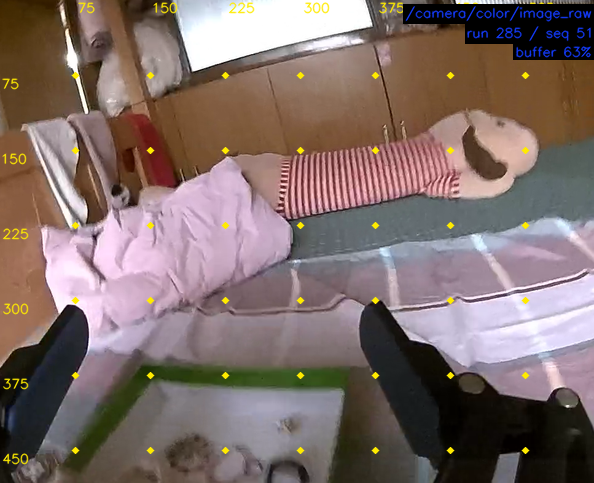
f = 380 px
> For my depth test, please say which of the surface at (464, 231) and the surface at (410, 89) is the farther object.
The surface at (410, 89).
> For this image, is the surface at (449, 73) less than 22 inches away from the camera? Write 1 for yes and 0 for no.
0
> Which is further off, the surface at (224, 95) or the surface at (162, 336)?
The surface at (224, 95).
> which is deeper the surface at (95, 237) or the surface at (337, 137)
The surface at (337, 137).
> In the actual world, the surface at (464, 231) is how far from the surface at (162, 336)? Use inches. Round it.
Around 26 inches.
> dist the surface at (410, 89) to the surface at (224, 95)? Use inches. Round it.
Around 26 inches.
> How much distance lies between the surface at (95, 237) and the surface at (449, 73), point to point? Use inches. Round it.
Around 48 inches.
